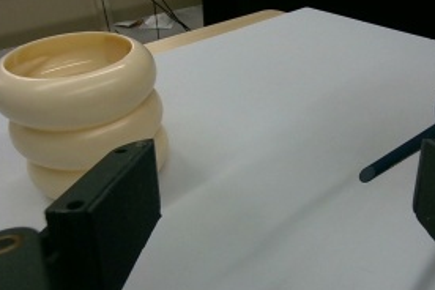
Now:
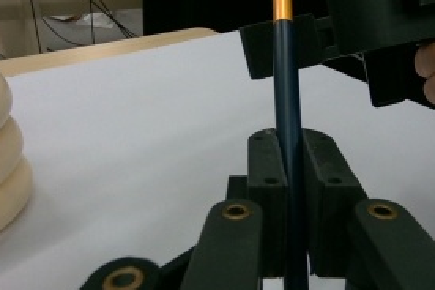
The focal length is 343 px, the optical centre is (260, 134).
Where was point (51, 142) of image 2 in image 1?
[168, 114]
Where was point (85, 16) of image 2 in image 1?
[147, 19]
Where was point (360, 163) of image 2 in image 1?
out of view
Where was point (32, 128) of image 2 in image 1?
hidden
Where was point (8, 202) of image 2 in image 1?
[156, 156]
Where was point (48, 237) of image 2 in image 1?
[187, 184]
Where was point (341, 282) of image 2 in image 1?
out of view
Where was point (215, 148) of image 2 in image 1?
[308, 110]
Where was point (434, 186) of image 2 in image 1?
out of view
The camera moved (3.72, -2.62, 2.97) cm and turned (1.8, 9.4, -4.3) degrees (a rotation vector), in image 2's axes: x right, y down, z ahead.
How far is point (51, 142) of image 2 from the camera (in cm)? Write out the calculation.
Same point in image 1: (168, 114)
Lens distortion: small
With the camera's turn undone = (168, 114) rotated by (-1.8, -9.4, 4.3) degrees = (106, 114)
Disparity in x = 106 - 51 = 55 px
Pixels from centre = 106 - 260 = -154 px
Depth = (focal length * move right - pixels from centre * move ahead) / disparity = (343 * 3.72 - (-154) * 2.97) / 55 = (1275.96 - (-457.38)) / 55 = 1733.34 / 55 = 31.5 cm
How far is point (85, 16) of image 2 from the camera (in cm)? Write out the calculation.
Same point in image 1: (147, 19)
Lens distortion: small
With the camera's turn undone = (147, 19) rotated by (-1.8, -9.4, 4.3) degrees = (92, 13)
Disparity in x = 92 - 85 = 7 px, too small to triangulate
Depth: about 160.6 cm
